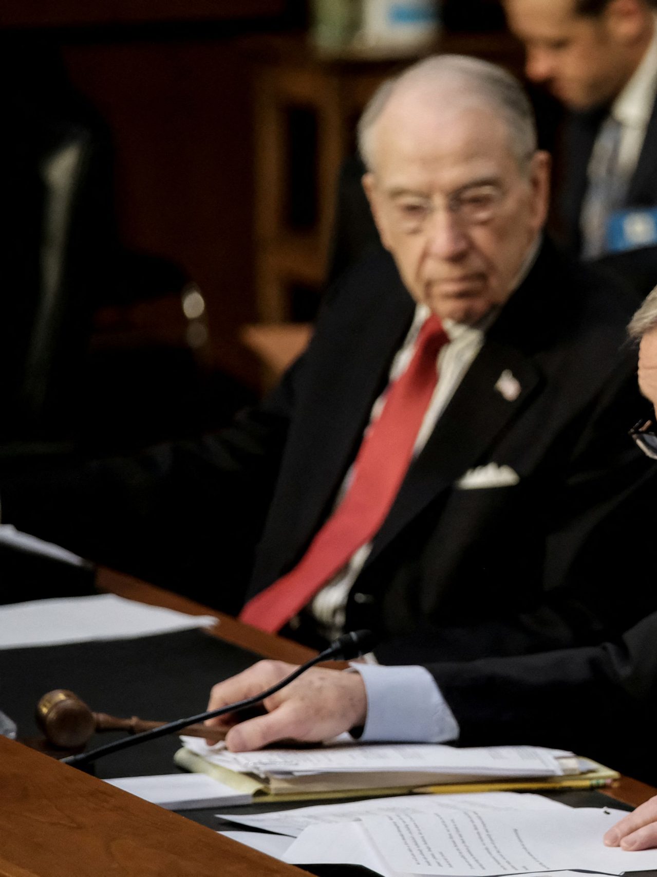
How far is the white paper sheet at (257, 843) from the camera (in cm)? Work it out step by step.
Edges: (219, 833), (291, 844)
Actual size ≈ 5.4 cm
Size in pixels = √((291 - 219)² + (844 - 833)²) = 73 px
Focal length ≈ 4370 px
Distance from the camera = focal length × actual size / size in pixels = 4370 × 5.4 / 73 = 323.3 cm
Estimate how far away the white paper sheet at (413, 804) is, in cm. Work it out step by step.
Edges: (220, 815), (564, 807)
Actual size ≈ 26.5 cm
Size in pixels = √((564 - 220)² + (815 - 807)²) = 344 px
Distance from the camera = focal length × actual size / size in pixels = 4370 × 26.5 / 344 = 336.6 cm
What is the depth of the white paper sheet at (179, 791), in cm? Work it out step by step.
Edges: (106, 779), (252, 799)
Actual size ≈ 11.3 cm
Size in pixels = √((252 - 106)² + (799 - 779)²) = 147 px
Distance from the camera = focal length × actual size / size in pixels = 4370 × 11.3 / 147 = 335.9 cm
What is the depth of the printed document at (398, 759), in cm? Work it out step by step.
Edges: (203, 756), (561, 764)
Actual size ≈ 28.2 cm
Size in pixels = √((561 - 203)² + (764 - 756)²) = 358 px
Distance from the camera = focal length × actual size / size in pixels = 4370 × 28.2 / 358 = 344.2 cm
